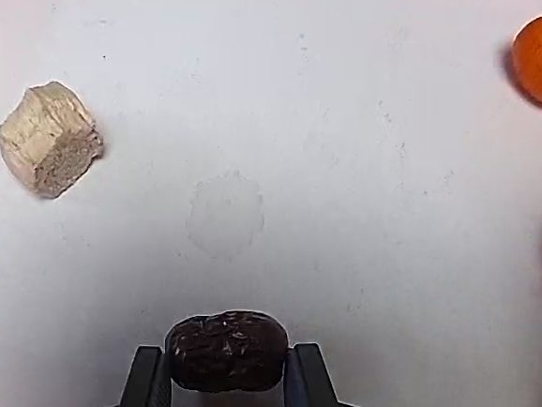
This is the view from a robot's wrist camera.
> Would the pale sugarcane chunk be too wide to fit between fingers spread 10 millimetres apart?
yes
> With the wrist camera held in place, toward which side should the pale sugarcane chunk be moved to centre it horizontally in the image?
right
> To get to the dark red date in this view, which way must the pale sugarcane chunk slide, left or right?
right
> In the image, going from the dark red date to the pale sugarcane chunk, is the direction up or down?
up
